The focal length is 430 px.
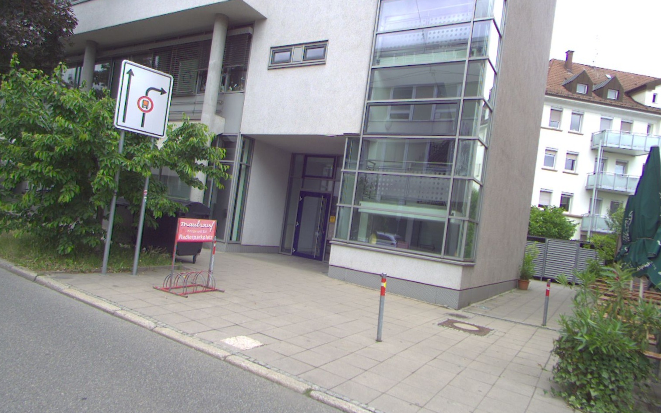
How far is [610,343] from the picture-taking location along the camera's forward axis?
445cm

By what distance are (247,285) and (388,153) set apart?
238 inches

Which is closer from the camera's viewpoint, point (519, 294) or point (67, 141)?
point (67, 141)

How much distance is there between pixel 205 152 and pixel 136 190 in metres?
1.52

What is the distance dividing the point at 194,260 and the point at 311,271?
10.3 ft

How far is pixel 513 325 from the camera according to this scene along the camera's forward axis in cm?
856

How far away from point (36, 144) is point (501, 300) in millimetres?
11517

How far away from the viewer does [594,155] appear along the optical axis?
113 ft

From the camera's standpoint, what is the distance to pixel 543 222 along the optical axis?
27.8 meters

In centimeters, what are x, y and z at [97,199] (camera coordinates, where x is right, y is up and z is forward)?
(-477, 14, 881)

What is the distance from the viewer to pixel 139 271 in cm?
846

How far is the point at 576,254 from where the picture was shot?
22508 millimetres

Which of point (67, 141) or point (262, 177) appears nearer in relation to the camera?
point (67, 141)

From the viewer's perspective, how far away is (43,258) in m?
7.98

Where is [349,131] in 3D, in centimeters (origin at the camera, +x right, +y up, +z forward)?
(50, 189, 1137)

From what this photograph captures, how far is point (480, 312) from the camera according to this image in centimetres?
966

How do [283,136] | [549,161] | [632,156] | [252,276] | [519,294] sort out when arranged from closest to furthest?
[252,276], [283,136], [519,294], [632,156], [549,161]

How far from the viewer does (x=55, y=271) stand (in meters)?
7.33

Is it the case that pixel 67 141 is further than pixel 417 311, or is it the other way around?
pixel 417 311

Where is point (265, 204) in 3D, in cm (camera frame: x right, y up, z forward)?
(-221, 5, 1465)

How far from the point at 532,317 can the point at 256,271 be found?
6.61 meters

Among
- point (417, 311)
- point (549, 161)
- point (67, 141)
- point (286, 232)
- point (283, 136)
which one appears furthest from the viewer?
point (549, 161)

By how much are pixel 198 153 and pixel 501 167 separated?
25.8 feet
